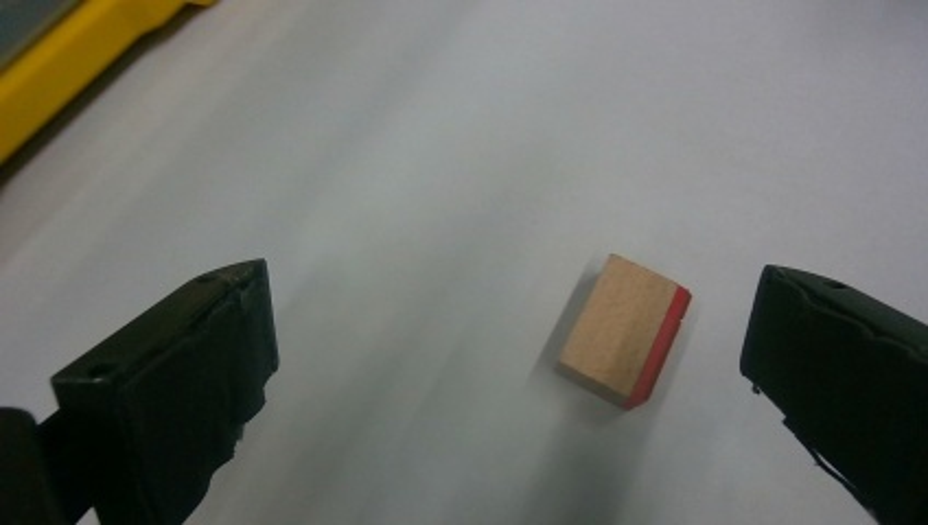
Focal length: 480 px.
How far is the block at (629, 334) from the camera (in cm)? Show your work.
Actual size ≈ 2.4 cm
Endpoints: (582, 311), (666, 353)
Size in pixels = √((666 - 582)² + (353 - 311)²) = 94 px
Depth = focal length · actual size / size in pixels = 480 · 2.4 / 94 = 12.3 cm
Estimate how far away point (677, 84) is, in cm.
17.6
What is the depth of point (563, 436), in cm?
13.0
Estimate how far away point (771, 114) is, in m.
0.17
